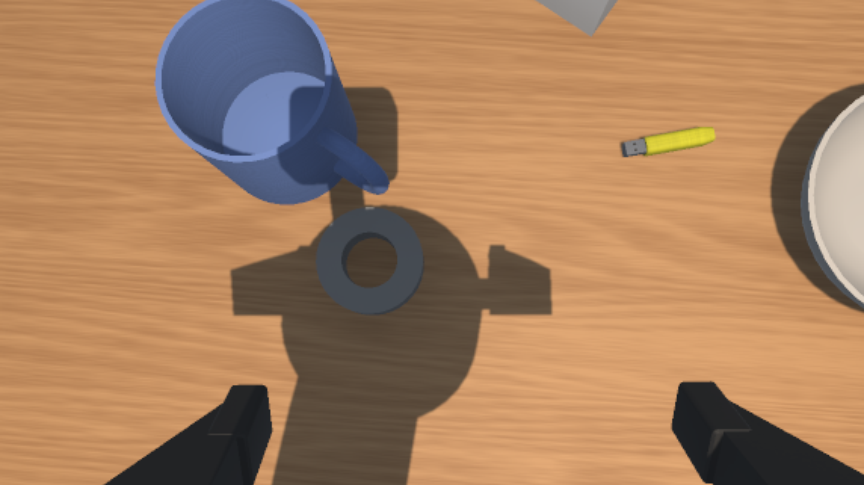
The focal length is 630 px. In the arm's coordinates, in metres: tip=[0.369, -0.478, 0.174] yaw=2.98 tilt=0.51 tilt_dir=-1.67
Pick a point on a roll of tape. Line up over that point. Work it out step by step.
Roll of tape: pixel (348, 239)
Spot straight below the gripper: (454, 370)
Error right in the image ≈ -0.060 m
Error up in the image ≈ 0.074 m
Image right, in the arm's axes = (cos(yaw), sin(yaw)) = (cos(2.98), sin(2.98)) = (-0.987, 0.161)
Image up, in the arm's axes = (-sin(yaw), cos(yaw)) = (-0.161, -0.987)
Move = error right × image right + error up × image up = -0.060 × (-0.987, 0.161) + 0.074 × (-0.161, -0.987) = (0.047, -0.083) m
New position = tip + move = (0.369, -0.478) + (0.047, -0.083) = (0.416, -0.561) m
Length of the move = √(0.047² + (-0.083)²) = 0.095 m
Already lined up (within 0.02 m)? 0.095 ≥ 0.02, so no
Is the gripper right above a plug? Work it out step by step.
Plug: pixel (669, 142)
Spot straight below the gripper: (454, 370)
Error right in the image ≈ 0.128 m
Error up in the image ≈ 0.131 m
Image right, in the arm's axes = (cos(yaw), sin(yaw)) = (cos(2.98), sin(2.98)) = (-0.987, 0.161)
Image up, in the arm's axes = (-sin(yaw), cos(yaw)) = (-0.161, -0.987)
Move = error right × image right + error up × image up = 0.128 × (-0.987, 0.161) + 0.131 × (-0.161, -0.987) = (-0.147, -0.109) m
New position = tip + move = (0.369, -0.478) + (-0.147, -0.109) = (0.222, -0.587) m
Length of the move = √((-0.147)² + (-0.109)²) = 0.183 m
Lined up (within 0.02 m)? 0.183 ≥ 0.02, so no
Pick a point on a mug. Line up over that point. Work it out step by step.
Mug: pixel (262, 98)
Spot straight below the gripper: (454, 370)
Error right in the image ≈ -0.115 m
Error up in the image ≈ 0.165 m
Image right, in the arm's axes = (cos(yaw), sin(yaw)) = (cos(2.98), sin(2.98)) = (-0.987, 0.161)
Image up, in the arm's axes = (-sin(yaw), cos(yaw)) = (-0.161, -0.987)
Move = error right × image right + error up × image up = -0.115 × (-0.987, 0.161) + 0.165 × (-0.161, -0.987) = (0.087, -0.181) m
New position = tip + move = (0.369, -0.478) + (0.087, -0.181) = (0.456, -0.659) m
Length of the move = √(0.087² + (-0.181)²) = 0.201 m
Already lined up (within 0.02 m)? 0.201 ≥ 0.02, so no
